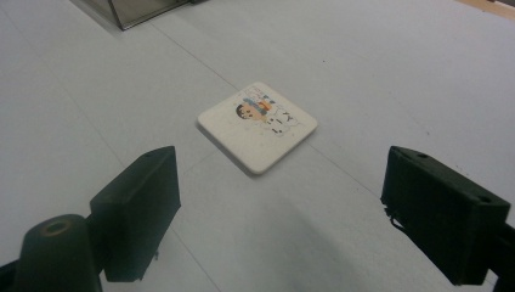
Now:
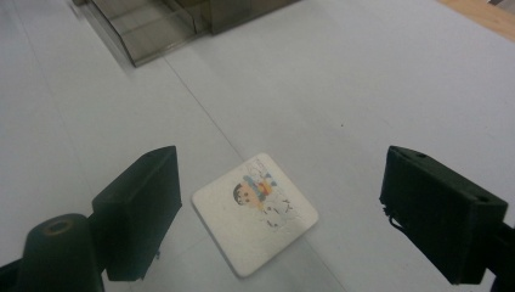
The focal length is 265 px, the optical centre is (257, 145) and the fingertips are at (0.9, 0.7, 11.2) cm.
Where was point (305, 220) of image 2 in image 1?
[306, 126]
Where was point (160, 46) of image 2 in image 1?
[144, 13]
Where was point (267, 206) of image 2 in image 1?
[270, 118]
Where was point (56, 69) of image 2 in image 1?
[40, 36]
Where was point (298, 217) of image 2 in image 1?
[299, 124]
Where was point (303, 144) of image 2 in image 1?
[292, 75]
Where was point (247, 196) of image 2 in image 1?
[250, 112]
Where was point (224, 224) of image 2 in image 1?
[232, 135]
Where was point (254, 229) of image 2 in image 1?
[261, 136]
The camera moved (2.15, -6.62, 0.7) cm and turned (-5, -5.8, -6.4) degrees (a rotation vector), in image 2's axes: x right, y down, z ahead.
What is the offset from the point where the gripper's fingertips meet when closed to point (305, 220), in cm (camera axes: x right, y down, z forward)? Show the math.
Match in image 1: (306, 126)
Lens distortion: small
Without the rotation = (306, 126) rotated by (5, 5.8, 6.4) degrees = (338, 109)
Parallax in y = 109 - 220 = -111 px
Pixels from centre = 109 - 145 = -36 px
Depth = (focal length * move down - pixels from centre * move ahead) / parallax = (265 * (-6.62) - (-36) * 0.7) / (-111) = (-1754.3 - (-25.2)) / (-111) = -1729.1 / (-111) = 15.6 cm
Right of the camera = (x - centre x) * depth / focal length = (305 - 257) * 15.6 / 265 = 2.8 cm
Down from the camera = (y - centre y) * depth / focal length = (220 - 145) * 15.6 / 265 = 4.4 cm
Offset = (right, down, depth) - fingertips = (2.8, 4.4, 15.6) - (0.9, 0.7, 11.2) = (1.9, 3.7, 4.4) cm
Between the fingers? no
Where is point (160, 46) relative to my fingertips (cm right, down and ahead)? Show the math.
Match in image 1: (144, 13)
Lens distortion: small
Without the rotation = (144, 13) rotated by (5, 5.8, 6.4) degrees = (186, -23)
Parallax in y = -23 - 46 = -69 px
Pixels from centre = -23 - 145 = -168 px
Depth = (focal length * move down - pixels from centre * move ahead) / parallax = (265 * (-6.62) - (-168) * 0.7) / (-69) = (-1754.3 - (-117.6)) / (-69) = -1636.7 / (-69) = 23.7 cm
Right of the camera = (x - centre x) * depth / focal length = (160 - 257) * 23.7 / 265 = -8.7 cm
Down from the camera = (y - centre y) * depth / focal length = (46 - 145) * 23.7 / 265 = -8.9 cm
Offset = (right, down, depth) - fingertips = (-8.7, -8.9, 23.7) - (0.9, 0.7, 11.2) = (-9.6, -9.6, 12.5) cm
Between the fingers? no
